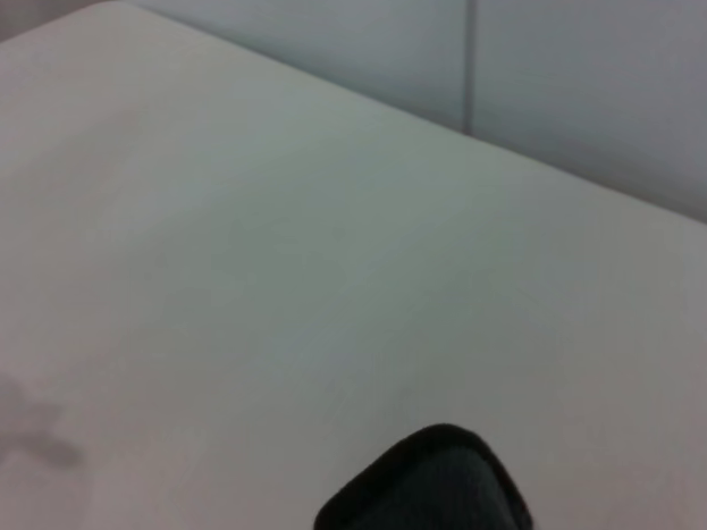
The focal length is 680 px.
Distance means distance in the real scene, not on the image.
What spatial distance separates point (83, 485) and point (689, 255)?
0.31 metres

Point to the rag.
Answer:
[430,490]

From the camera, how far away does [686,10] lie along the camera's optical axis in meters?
0.34

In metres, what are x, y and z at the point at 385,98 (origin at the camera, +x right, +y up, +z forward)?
(0.024, 0.126, 0.518)

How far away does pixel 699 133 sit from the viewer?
36.5 cm

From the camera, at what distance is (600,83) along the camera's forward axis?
0.39m

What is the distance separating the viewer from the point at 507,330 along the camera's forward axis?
330mm

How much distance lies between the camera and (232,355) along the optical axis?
0.34 m

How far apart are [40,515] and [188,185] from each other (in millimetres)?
223

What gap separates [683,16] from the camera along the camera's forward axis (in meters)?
0.34

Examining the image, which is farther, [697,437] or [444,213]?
[444,213]

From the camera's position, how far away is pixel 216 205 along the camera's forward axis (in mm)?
427

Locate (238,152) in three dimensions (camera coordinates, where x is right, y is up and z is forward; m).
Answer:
(-0.078, 0.076, 0.469)

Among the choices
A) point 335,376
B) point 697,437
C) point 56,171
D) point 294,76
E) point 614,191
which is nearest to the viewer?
point 697,437

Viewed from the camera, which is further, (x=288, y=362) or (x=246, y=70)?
(x=246, y=70)

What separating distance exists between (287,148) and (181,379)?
19.5 cm

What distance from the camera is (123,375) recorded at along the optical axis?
335 millimetres
